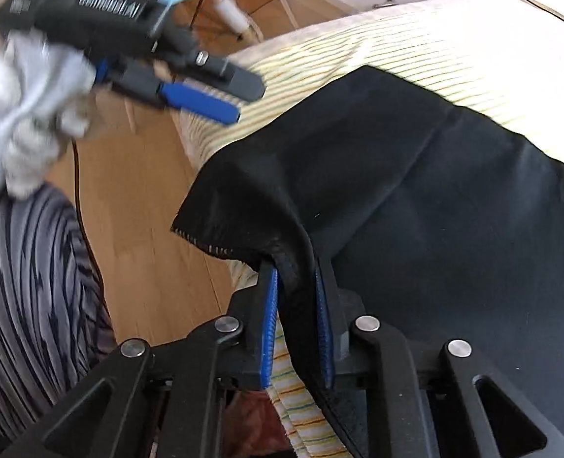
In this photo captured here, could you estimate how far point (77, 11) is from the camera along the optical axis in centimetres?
7.9

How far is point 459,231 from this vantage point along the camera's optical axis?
0.131 meters

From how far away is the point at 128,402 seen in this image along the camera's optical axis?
5.3cm

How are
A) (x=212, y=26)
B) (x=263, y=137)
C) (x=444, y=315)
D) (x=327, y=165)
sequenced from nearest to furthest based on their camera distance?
(x=444, y=315) → (x=327, y=165) → (x=263, y=137) → (x=212, y=26)

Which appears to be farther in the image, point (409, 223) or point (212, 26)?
point (212, 26)

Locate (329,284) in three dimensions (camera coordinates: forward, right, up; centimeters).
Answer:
(9.8, 1.5, -1.8)

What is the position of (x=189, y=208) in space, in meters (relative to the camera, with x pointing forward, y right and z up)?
(0.157, -0.050, 0.010)

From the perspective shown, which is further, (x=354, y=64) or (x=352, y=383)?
(x=354, y=64)

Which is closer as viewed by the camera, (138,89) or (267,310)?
(267,310)

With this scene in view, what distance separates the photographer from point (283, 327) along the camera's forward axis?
12.0 cm

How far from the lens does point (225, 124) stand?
0.629 ft

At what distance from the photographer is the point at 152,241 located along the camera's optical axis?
2.174 ft

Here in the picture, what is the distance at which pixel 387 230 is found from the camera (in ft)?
0.454

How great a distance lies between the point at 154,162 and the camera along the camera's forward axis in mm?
786

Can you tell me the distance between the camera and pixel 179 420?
5.0cm

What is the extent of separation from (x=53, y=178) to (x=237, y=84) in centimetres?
108.6

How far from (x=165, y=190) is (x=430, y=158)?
691 mm

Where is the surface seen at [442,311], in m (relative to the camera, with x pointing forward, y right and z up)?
(0.115, 0.069, -0.038)

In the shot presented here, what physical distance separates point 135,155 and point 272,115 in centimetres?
76.0

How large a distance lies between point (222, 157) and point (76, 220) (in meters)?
0.156

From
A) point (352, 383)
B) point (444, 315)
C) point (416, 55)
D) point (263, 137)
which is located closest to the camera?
point (352, 383)

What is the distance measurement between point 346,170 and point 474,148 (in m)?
0.083

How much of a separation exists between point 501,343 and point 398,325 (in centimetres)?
5.2
